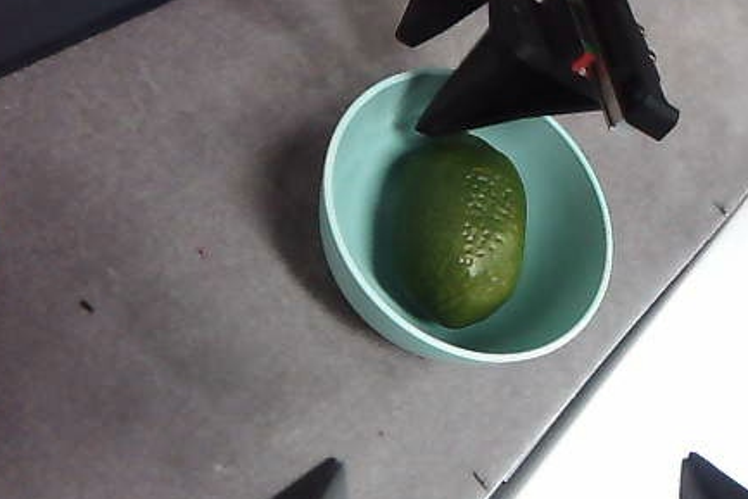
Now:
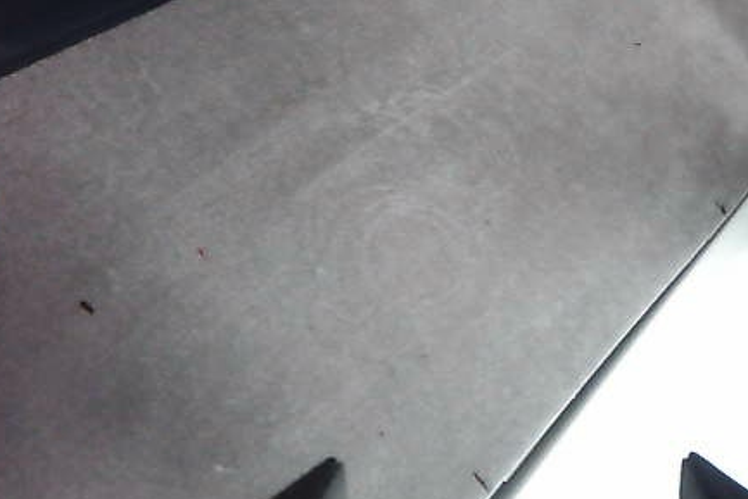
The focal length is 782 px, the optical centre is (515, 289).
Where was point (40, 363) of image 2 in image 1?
[40, 362]
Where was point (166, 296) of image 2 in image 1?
[166, 295]
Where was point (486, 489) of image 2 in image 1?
[485, 489]
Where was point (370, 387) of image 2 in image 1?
[370, 387]
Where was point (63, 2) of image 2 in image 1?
[63, 3]
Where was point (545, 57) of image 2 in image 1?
hidden
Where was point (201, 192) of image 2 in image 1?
[201, 192]
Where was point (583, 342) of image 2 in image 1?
[582, 342]
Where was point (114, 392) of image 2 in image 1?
[114, 392]
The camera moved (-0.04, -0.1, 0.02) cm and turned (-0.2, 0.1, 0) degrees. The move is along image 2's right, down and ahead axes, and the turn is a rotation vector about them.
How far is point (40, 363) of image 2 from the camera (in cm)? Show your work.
Match in image 1: (40, 362)
Lens distortion: small
Corrected for the turn = (40, 362) rotated by (0.2, -0.1, 0) degrees = (38, 359)
Disparity in y = 359 - 363 = -4 px, too small to triangulate
Estimated depth ≈ 25.8 cm
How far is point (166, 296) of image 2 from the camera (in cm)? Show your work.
Match in image 1: (166, 295)
Lens distortion: small
Corrected for the turn = (166, 295) rotated by (0.2, -0.1, 0) degrees = (164, 292)
Disparity in y = 292 - 296 = -4 px, too small to triangulate
Estimated depth ≈ 28.4 cm
